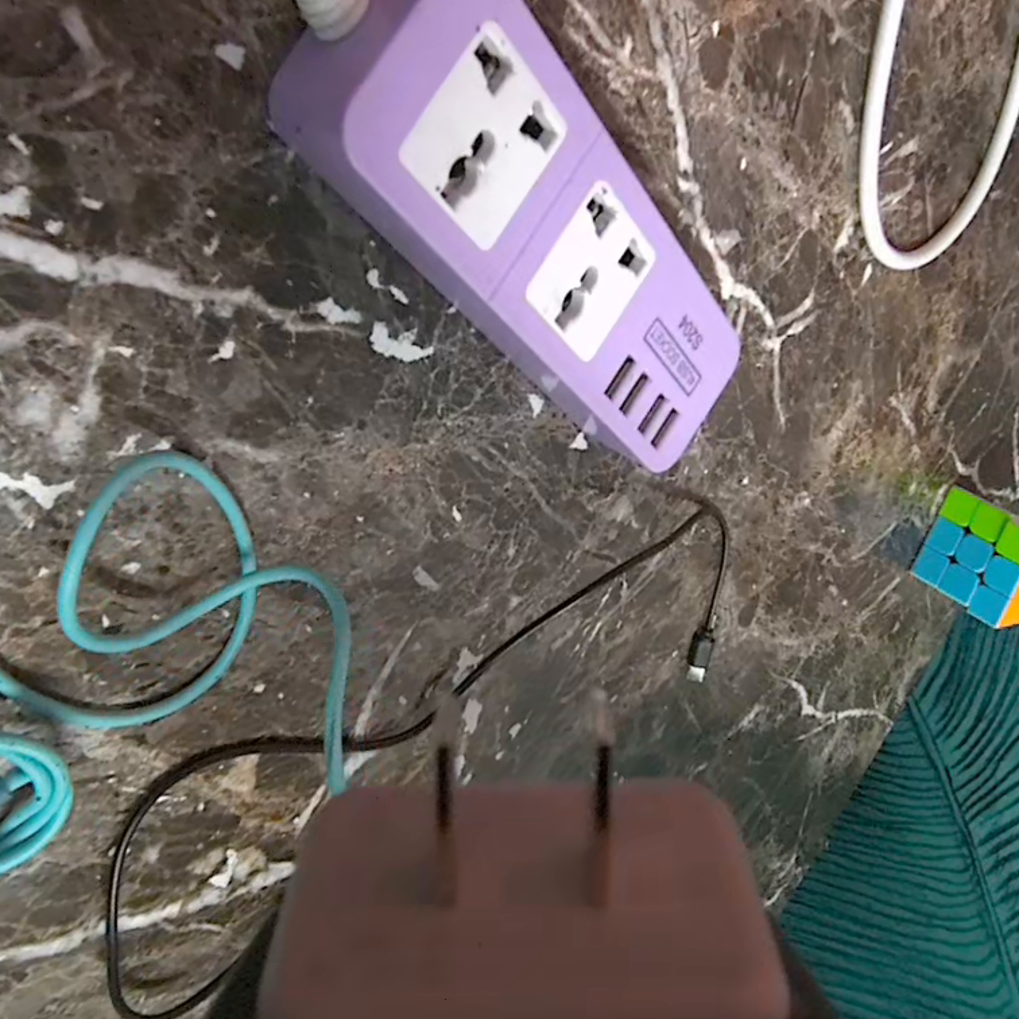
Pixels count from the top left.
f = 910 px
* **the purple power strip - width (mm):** 53
